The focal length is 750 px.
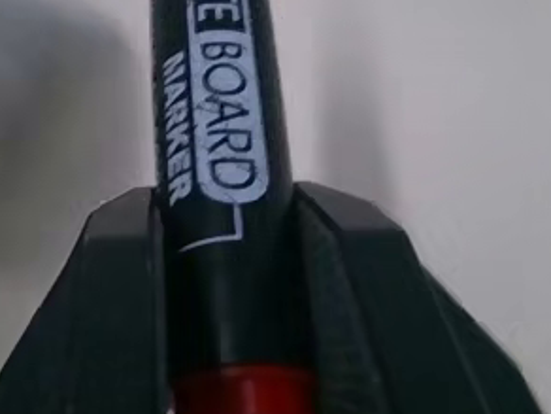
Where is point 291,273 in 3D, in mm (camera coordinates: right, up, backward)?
(1, -7, -84)

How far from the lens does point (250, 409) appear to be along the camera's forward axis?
0.247ft

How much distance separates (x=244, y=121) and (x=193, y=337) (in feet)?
0.090

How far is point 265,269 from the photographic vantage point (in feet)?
0.269

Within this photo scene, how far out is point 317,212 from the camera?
3.38 inches

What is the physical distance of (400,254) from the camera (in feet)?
0.248

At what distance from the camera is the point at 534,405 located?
0.218 ft

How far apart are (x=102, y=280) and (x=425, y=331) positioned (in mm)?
30

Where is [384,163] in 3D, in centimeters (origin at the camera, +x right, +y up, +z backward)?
(3.1, 1.3, -22.8)

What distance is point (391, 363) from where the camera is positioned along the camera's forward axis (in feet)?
0.213

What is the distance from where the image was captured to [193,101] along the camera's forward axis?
0.092m

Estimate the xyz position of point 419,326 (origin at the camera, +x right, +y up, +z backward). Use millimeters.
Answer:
(12, -10, -68)

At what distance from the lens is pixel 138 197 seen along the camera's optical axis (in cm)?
8.9

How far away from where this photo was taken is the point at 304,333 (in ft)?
0.265
